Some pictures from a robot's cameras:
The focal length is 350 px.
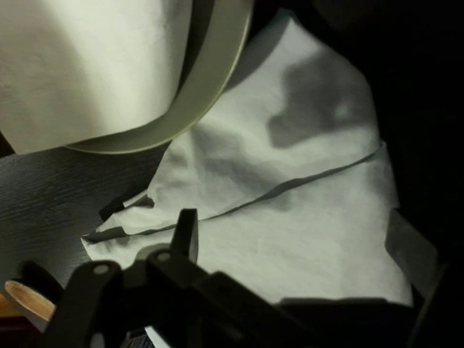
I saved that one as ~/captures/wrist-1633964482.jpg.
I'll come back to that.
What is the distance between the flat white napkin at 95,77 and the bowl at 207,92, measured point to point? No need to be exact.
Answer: ~51 mm
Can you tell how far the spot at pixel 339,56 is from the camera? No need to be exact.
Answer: ~175 mm
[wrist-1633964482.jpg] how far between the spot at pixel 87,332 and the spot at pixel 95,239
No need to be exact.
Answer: ~238 mm
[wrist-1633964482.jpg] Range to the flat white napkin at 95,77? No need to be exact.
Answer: ~161 mm
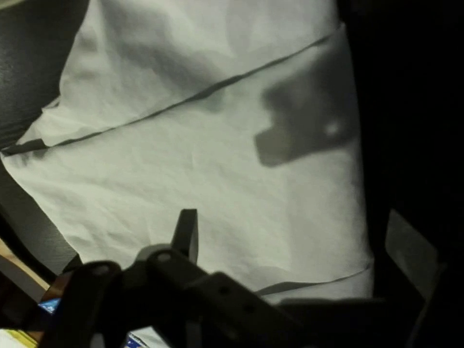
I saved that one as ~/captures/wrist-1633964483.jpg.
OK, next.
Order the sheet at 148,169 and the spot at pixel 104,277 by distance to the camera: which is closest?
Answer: the spot at pixel 104,277
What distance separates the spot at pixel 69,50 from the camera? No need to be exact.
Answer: ~199 mm
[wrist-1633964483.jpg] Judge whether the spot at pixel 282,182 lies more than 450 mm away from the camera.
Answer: no
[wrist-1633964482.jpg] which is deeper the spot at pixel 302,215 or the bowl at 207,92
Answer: the spot at pixel 302,215
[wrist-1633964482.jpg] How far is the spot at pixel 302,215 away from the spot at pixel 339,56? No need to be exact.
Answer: ~102 mm
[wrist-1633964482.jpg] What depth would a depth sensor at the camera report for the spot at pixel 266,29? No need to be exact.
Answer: ~175 mm
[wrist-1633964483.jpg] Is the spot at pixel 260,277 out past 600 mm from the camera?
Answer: no
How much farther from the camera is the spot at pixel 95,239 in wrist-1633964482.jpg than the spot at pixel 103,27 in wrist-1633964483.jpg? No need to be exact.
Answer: 134 mm
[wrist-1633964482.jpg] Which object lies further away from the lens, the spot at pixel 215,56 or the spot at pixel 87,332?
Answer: the spot at pixel 215,56
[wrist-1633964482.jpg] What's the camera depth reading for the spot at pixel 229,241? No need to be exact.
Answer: ~256 mm
